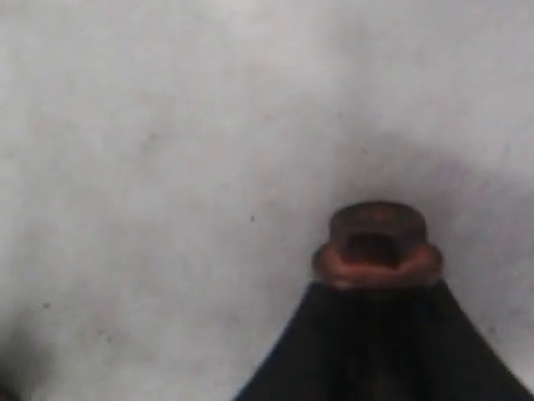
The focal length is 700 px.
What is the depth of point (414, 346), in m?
0.096
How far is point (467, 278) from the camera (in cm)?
12.0
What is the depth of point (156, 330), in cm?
12.2
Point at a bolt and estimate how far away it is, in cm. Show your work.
Pixel: (376, 250)
Endpoints: (324, 245), (431, 245)
Span in pixels = 431 - 324 = 107 px
Physical span ≈ 1.6 cm
Distance from the camera = focal length · physical span / span in pixels = 700 · 1.6 / 107 = 10.5 cm
